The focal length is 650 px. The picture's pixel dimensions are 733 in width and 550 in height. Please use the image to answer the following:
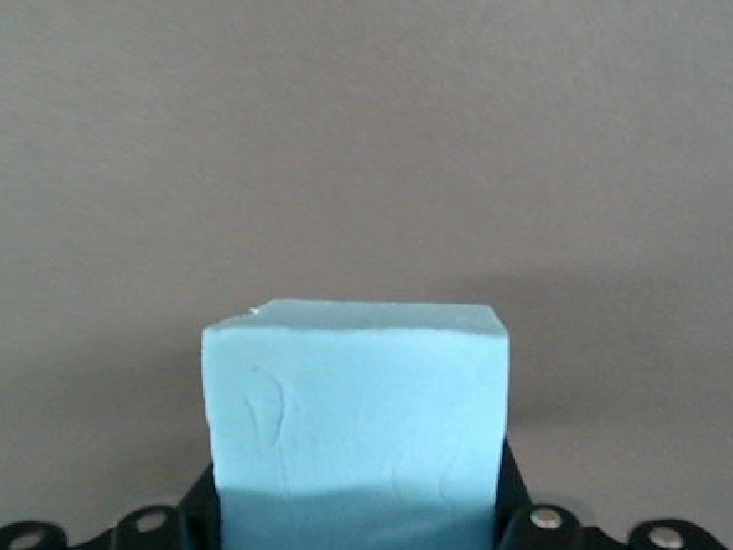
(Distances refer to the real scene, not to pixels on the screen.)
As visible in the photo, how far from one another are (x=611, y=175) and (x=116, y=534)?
0.202 meters

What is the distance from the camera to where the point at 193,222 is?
25.0cm

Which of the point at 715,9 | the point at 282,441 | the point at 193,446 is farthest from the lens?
the point at 193,446

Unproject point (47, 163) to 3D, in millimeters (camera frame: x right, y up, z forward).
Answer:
(-120, 42, 248)

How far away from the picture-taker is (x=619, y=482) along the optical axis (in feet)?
0.868

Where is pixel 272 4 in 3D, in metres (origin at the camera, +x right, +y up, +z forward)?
(-0.034, 0.099, 0.234)

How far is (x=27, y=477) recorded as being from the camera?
0.273 m

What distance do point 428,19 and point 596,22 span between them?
0.062 m

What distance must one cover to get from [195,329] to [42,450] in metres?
0.082

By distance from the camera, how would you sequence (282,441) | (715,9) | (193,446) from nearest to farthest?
(282,441)
(715,9)
(193,446)

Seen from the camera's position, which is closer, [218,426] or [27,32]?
[218,426]

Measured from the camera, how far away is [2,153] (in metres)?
0.248

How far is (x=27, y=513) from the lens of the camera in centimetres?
27.6

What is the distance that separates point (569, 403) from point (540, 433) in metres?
0.017

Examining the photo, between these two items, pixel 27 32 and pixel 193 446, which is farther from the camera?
pixel 193 446

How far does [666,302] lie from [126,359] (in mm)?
214

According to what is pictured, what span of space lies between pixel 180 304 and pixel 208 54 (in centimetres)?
9.6

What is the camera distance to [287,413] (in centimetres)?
12.0

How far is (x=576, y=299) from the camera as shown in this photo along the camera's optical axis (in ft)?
0.823

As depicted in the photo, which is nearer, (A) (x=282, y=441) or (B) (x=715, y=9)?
(A) (x=282, y=441)

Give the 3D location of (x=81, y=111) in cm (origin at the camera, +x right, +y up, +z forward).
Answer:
(-10.7, 6.1, 24.4)

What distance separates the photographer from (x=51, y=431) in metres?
0.269

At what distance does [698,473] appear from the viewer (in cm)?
26.3
